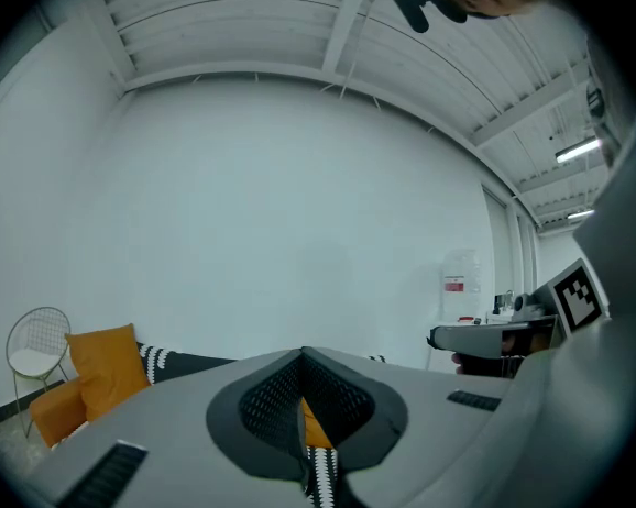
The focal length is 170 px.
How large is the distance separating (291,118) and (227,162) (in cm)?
59.7

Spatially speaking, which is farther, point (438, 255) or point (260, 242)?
point (438, 255)

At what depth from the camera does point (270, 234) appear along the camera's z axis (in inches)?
34.34

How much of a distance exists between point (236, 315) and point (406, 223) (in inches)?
48.95

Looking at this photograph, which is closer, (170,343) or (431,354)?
(170,343)

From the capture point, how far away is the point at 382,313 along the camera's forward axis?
96.9cm

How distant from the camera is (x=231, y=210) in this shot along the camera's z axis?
2.734 feet

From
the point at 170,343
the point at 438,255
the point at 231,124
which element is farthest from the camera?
the point at 438,255

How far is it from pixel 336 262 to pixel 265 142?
2.959 feet

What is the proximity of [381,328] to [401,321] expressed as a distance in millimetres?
164

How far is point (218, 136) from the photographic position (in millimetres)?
873

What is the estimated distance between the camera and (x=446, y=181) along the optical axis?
138.4cm

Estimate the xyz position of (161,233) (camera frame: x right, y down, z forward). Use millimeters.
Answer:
(-859, -126, 695)

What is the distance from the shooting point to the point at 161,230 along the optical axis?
697mm

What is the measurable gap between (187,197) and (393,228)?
1.302 meters

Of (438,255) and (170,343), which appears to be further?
(438,255)

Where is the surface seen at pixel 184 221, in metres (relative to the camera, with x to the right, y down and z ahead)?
(-0.727, -0.189, 0.746)

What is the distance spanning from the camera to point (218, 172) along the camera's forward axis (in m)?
0.842

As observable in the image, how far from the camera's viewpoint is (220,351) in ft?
2.289

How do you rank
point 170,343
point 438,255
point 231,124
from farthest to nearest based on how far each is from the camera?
point 438,255
point 231,124
point 170,343

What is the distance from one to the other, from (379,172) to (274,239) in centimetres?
91.0

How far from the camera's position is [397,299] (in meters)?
1.014

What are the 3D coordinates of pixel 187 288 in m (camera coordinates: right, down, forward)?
(-0.672, 0.174, 0.702)
